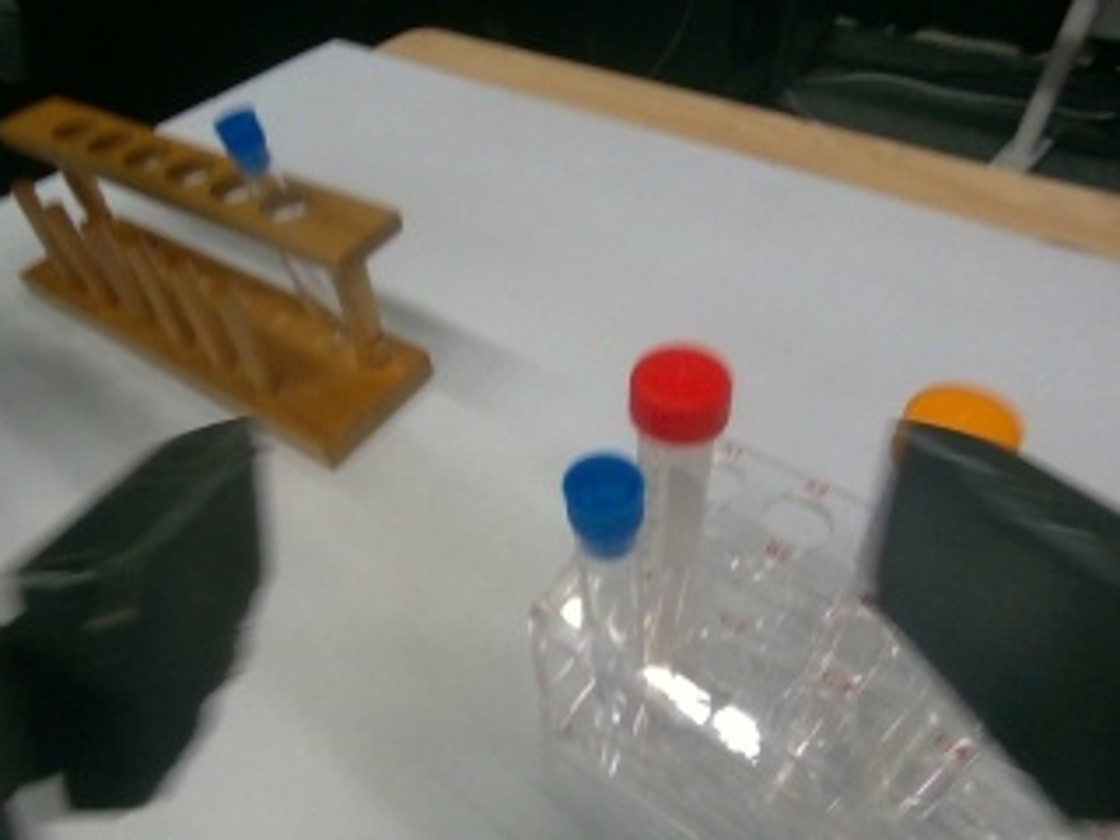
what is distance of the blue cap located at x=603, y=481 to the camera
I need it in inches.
About 5.9 inches.
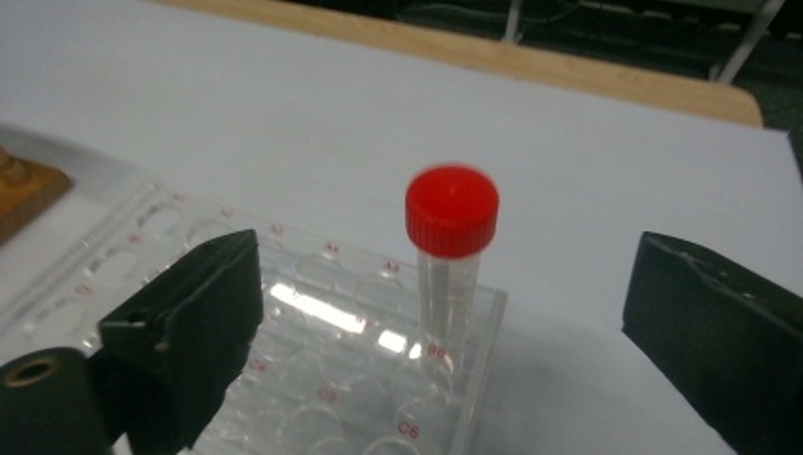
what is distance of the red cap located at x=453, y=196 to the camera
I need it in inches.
About 3.5 inches.
